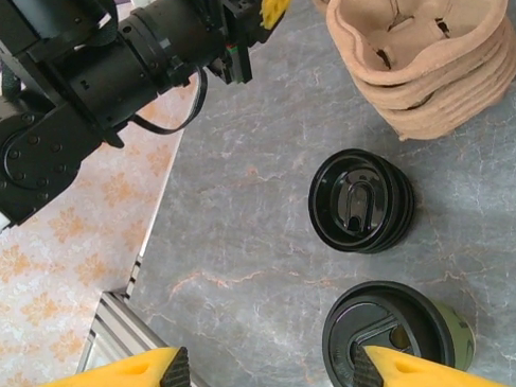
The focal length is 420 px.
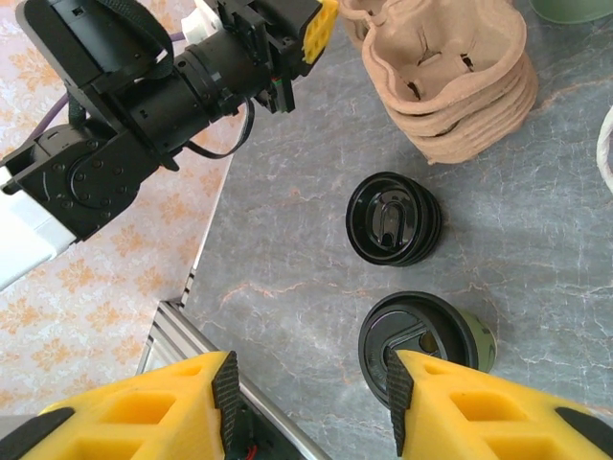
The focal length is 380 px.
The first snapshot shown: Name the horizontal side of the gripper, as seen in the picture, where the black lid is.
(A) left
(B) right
B
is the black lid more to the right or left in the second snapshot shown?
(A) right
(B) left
A
